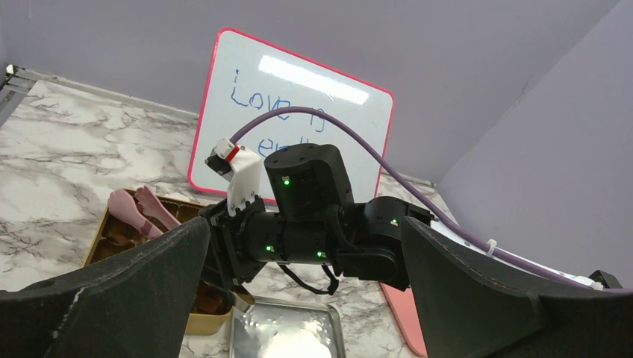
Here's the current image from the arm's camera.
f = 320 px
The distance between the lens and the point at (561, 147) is 84.4 cm.
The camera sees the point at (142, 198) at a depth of 42.2 cm.
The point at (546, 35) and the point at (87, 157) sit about 108.1 cm from each other.
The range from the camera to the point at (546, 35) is 83.2 cm.
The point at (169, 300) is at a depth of 10.7 cm.
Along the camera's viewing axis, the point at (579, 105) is 82.8 cm out.
